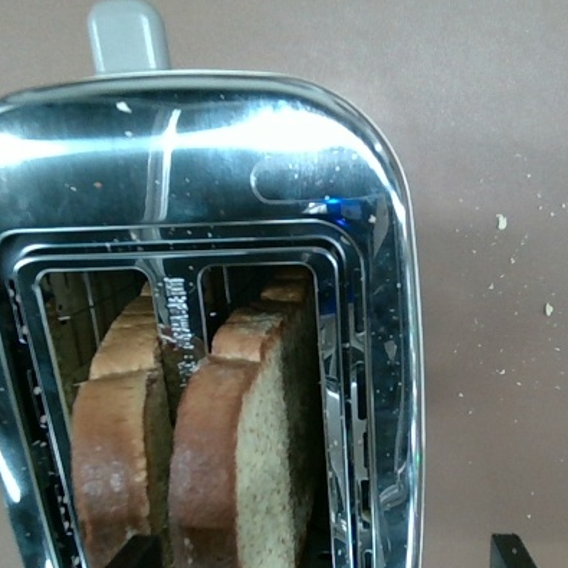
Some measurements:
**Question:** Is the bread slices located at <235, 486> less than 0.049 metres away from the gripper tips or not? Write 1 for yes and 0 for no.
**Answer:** 1

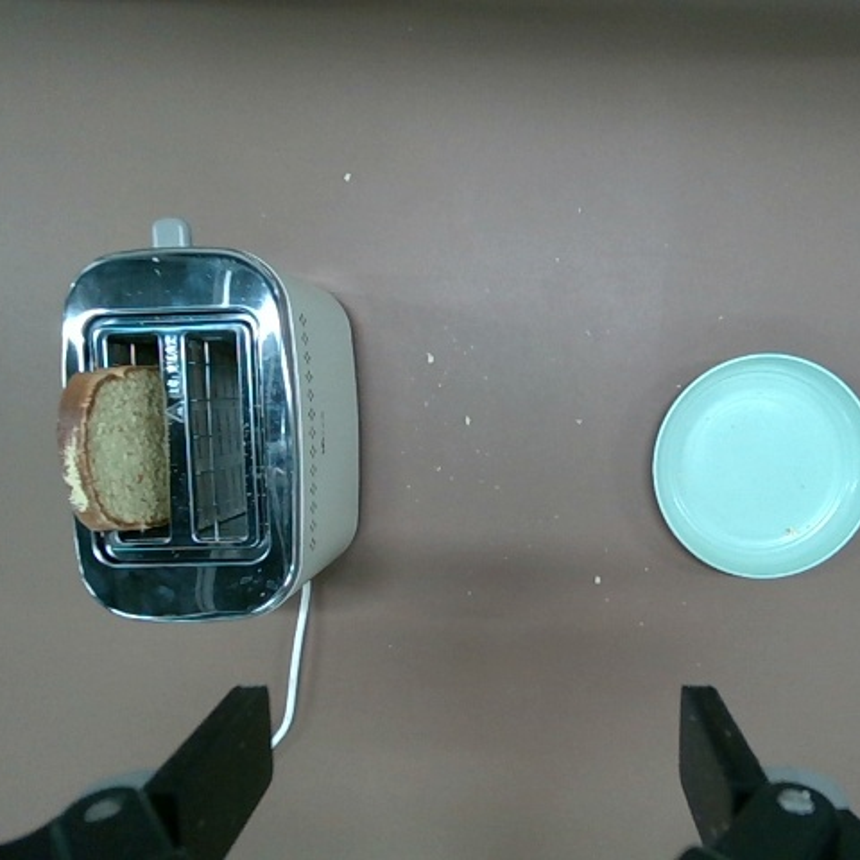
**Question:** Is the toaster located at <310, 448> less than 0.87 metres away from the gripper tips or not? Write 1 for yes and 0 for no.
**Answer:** 1

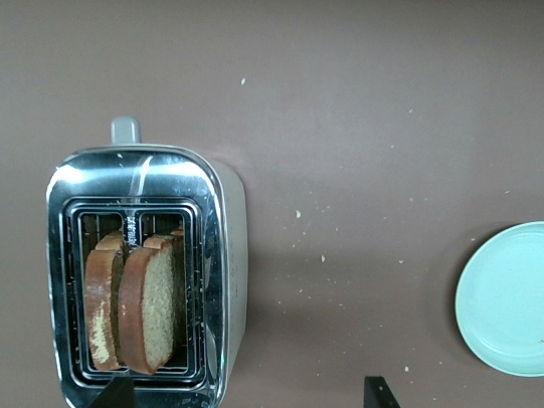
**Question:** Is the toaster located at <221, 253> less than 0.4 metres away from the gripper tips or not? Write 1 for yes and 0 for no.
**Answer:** 1

